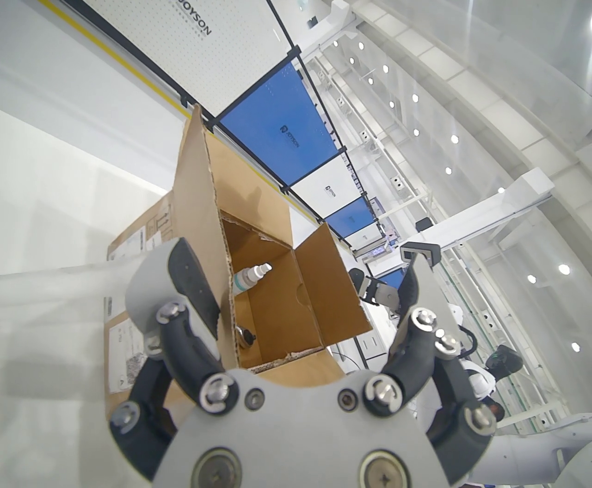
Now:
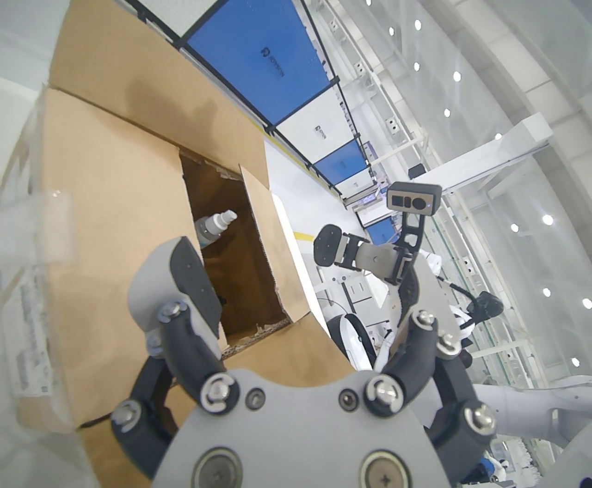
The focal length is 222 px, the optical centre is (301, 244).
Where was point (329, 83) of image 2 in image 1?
[337, 152]
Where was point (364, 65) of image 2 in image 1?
[368, 133]
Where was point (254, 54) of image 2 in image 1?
[275, 130]
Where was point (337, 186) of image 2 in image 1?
[347, 238]
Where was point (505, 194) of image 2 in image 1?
[516, 245]
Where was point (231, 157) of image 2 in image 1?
[269, 225]
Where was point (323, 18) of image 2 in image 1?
[332, 96]
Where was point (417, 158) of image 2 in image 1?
[423, 212]
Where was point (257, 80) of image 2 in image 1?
[276, 150]
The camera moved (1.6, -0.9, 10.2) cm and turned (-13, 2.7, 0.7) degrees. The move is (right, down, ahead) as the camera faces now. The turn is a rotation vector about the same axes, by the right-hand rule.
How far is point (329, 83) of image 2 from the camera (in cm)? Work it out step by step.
Match in image 1: (337, 152)
Lens distortion: small
Without the rotation = (337, 152) rotated by (13, -2.7, -0.7) degrees = (329, 86)
Shift in y = 86 - 83 = 3 px, too small to triangulate
Depth: about 266.1 cm
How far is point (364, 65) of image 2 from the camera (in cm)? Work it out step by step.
Match in image 1: (368, 133)
Lens distortion: too large to triangulate
Depth: about 495.7 cm
